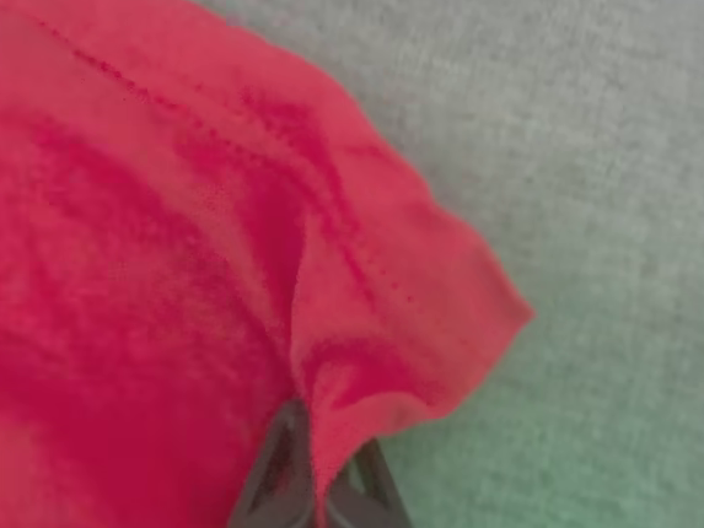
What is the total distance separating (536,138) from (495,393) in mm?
52

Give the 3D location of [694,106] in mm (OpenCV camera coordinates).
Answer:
(69, -32, 132)

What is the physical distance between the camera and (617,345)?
0.12m

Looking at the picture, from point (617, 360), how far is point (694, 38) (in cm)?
7.2

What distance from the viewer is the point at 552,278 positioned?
0.393ft

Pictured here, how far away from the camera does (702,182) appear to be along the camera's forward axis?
0.13 meters

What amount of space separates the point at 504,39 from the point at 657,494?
9.3 cm

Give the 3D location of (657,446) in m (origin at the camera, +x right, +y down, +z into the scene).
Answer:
(0.054, 0.032, 0.110)

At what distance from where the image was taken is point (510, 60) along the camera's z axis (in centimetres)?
13.2

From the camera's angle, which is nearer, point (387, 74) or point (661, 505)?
point (661, 505)

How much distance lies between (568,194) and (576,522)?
0.201 feet

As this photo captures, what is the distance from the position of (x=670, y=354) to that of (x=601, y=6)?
7.4cm

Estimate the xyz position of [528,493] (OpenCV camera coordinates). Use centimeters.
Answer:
(3.1, 4.0, 10.7)

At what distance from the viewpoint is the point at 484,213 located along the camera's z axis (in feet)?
0.40

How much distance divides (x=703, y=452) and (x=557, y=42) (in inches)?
3.34

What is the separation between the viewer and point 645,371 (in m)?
0.11

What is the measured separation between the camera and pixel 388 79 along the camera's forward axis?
129mm

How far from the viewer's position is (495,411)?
4.39 inches

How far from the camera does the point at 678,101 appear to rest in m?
0.13
